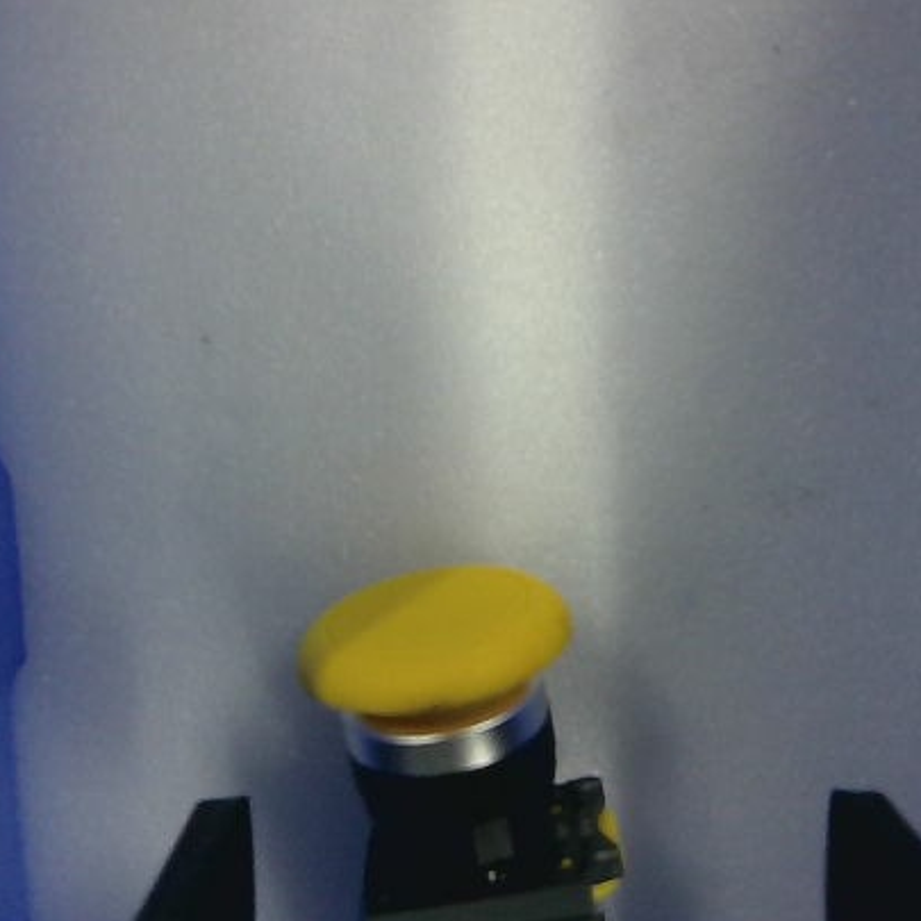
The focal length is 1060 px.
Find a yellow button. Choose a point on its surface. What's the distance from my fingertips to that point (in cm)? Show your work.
Where the fingertips would meet: pixel (534, 831), depth ~ 16.0 cm
Yellow button: pixel (435, 642), depth ~ 14.5 cm
Forward = object depth - fingertip depth = 14.5 - 16.0 = -1.5 cm
Right of the fingertips ~ -1.5 cm
Down from the fingertips ~ -3.1 cm
Straight-line distance = sqrt(forward**2 + right**2 + down**2) = sqrt((-1.5)**2 + (-1.5)**2 + (-3.1)**2) = 3.8 cm
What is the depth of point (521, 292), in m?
0.161
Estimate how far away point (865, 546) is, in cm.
16.9
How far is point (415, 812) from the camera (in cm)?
14.3
